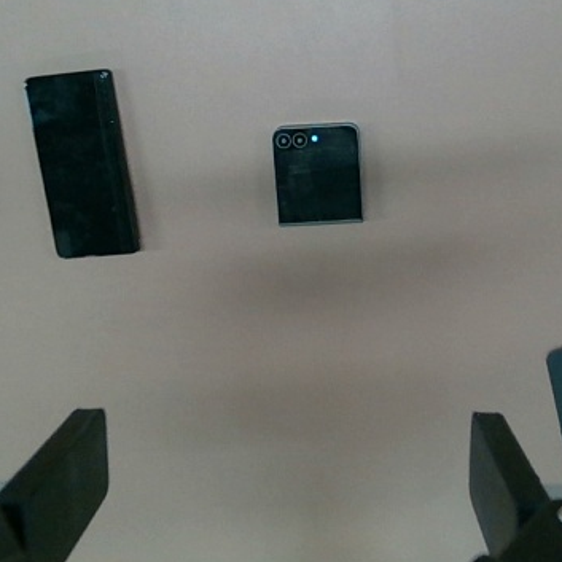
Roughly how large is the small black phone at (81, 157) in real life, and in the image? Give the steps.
Physical size ≈ 15.4 cm
Opposite edges: (67, 74), (98, 254)
Size in the image = sqrt((98 - 67)^2 + (254 - 74)^2) = 183 px
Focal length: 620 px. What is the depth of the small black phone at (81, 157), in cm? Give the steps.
Depth = focal length * physical size / size in the image = 620 * 15.4 / 183 = 52.2 cm
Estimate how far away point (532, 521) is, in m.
0.10
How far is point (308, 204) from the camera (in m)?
0.53
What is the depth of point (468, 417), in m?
0.57
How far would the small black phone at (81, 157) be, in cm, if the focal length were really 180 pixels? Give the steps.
Depth = focal length * physical size / size in the image = 180 * 15.4 / 183 = 15.1 cm
